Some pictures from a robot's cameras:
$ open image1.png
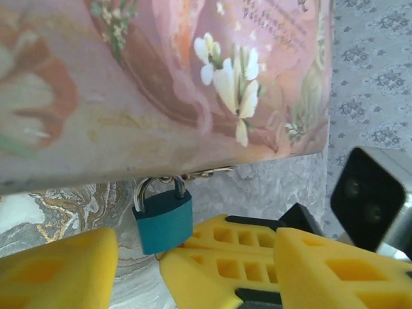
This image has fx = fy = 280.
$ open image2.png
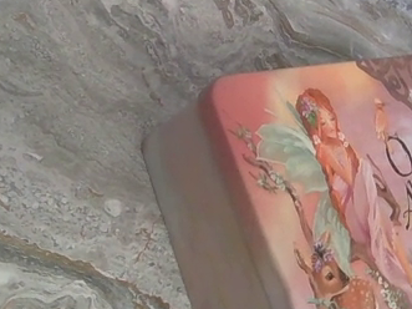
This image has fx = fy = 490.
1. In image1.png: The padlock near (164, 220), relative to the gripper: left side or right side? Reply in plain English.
Easy: left.
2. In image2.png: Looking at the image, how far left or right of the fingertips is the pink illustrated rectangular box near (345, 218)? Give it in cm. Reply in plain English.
Just about 7.4 cm right.
